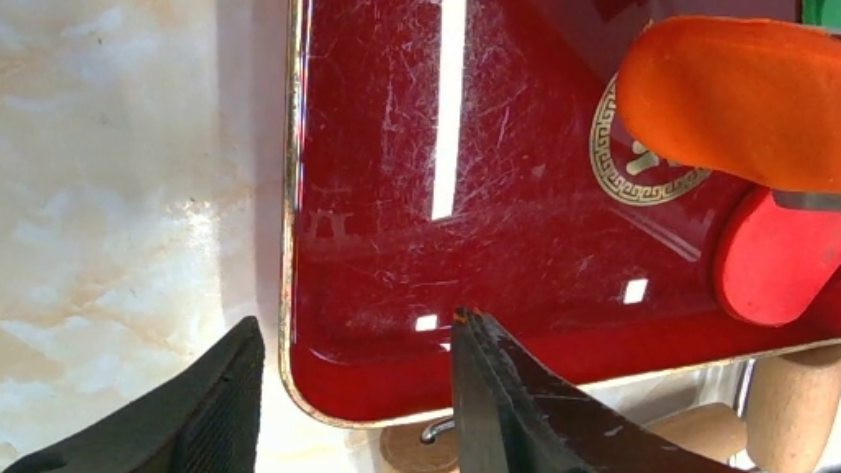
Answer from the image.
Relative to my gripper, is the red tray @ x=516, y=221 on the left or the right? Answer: right
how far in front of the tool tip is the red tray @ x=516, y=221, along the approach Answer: 0.057 meters
